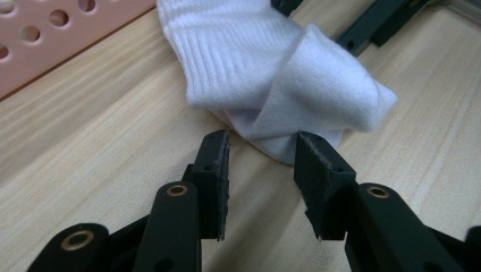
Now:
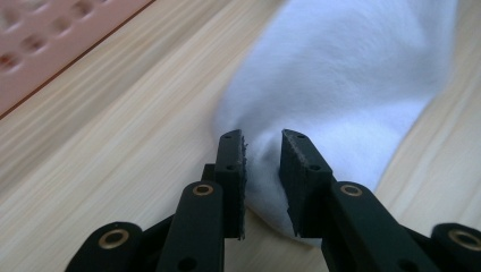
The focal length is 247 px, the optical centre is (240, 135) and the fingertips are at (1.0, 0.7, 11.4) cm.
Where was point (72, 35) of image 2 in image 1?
[44, 45]
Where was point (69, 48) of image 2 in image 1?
[39, 59]
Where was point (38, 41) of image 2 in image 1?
[3, 48]
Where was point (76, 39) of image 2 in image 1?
[49, 49]
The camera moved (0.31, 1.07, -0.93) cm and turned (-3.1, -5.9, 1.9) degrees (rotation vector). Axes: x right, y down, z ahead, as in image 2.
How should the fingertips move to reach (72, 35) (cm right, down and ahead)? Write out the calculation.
Same point in image 1: (44, 45)
Lens distortion: small
With the camera's turn undone = (44, 45) rotated by (3.1, 5.9, -1.9) degrees = (76, 43)
Disparity in y = 43 - 35 = 8 px, too small to triangulate
Depth: about 13.6 cm
Right of the camera: about -9.4 cm
Down from the camera: about -5.6 cm
Offset = (right, down, depth) - fingertips = (-9.4, -5.6, 13.6) - (1.0, 0.7, 11.4) = (-10.4, -6.3, 2.2) cm
Would closing now pinch that exact spot? no
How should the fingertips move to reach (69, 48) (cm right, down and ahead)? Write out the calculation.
Same point in image 1: (39, 59)
Lens distortion: small
With the camera's turn undone = (39, 59) rotated by (3.1, 5.9, -1.9) degrees = (73, 56)
Disparity in y = 56 - 48 = 8 px, too small to triangulate
Depth: about 13.9 cm
Right of the camera = (x - centre x) * depth / focal length = (69 - 240) * 13.9 / 247 = -9.6 cm
Down from the camera = (y - centre y) * depth / focal length = (48 - 135) * 13.9 / 247 = -4.9 cm
Offset = (right, down, depth) - fingertips = (-9.6, -4.9, 13.9) - (1.0, 0.7, 11.4) = (-10.6, -5.6, 2.5) cm
Would closing now pinch that exact spot? no
